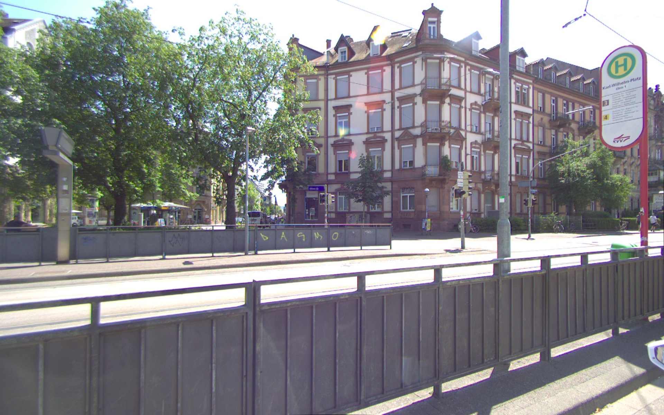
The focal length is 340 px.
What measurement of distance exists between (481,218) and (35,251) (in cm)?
2956

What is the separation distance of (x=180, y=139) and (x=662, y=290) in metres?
18.1

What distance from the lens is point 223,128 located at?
61.2ft

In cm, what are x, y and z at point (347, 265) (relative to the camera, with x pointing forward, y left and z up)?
(968, -37, -153)

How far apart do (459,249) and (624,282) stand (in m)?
9.90

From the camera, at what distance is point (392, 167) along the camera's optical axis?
104 feet

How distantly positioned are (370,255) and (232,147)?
9.69 meters

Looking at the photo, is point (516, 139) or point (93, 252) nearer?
point (93, 252)

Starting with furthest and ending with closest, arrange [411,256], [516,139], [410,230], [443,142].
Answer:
[516,139] > [443,142] > [410,230] > [411,256]

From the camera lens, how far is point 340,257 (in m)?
11.1

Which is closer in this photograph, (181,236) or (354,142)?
(181,236)

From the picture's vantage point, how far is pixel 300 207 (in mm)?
34513

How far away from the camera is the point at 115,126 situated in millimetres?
20286

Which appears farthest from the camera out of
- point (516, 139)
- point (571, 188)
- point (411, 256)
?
point (516, 139)

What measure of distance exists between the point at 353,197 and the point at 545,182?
20.9 m

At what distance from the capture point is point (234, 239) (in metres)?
11.4

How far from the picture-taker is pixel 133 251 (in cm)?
993

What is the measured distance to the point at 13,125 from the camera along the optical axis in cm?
1419

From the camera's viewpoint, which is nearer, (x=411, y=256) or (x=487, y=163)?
(x=411, y=256)

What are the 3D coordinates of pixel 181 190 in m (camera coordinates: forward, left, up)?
(50.70, 22.84, 2.85)

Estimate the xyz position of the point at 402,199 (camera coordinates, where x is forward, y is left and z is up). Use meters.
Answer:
(31.70, -6.28, 0.99)

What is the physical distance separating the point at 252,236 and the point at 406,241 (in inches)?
353

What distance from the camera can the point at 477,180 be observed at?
108 ft
